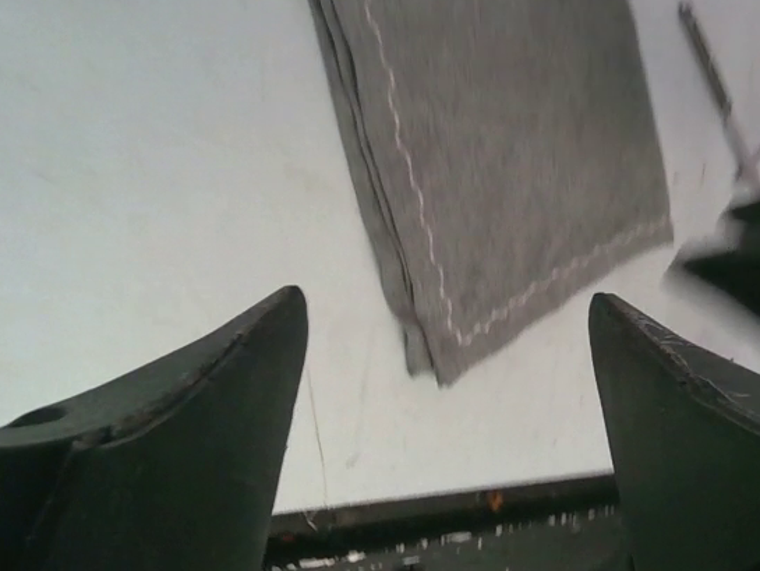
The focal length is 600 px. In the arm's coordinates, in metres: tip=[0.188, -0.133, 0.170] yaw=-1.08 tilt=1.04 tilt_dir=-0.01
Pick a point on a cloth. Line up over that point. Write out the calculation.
Cloth: pixel (477, 25)
Spot straight below the gripper: (222, 271)
Offset right in the picture ~ 0.155 m
Offset up in the picture ~ 0.144 m
Picture right, in the arm's axes = (cos(yaw), sin(yaw)) = (cos(-1.08), sin(-1.08)) = (0.471, -0.882)
Picture up, in the arm's axes = (-sin(yaw), cos(yaw)) = (0.882, 0.471)
Move = offset right * picture right + offset up * picture up = 0.155 * (0.471, -0.882) + 0.144 * (0.882, 0.471) = (0.200, -0.069) m
Goal = tip + move = (0.188, -0.133) + (0.200, -0.069) = (0.388, -0.202) m
Distance to move = sqrt(0.200**2 + (-0.069)**2) = 0.212 m
Lined up already (within 0.02 m)? 0.212 >= 0.02, so no
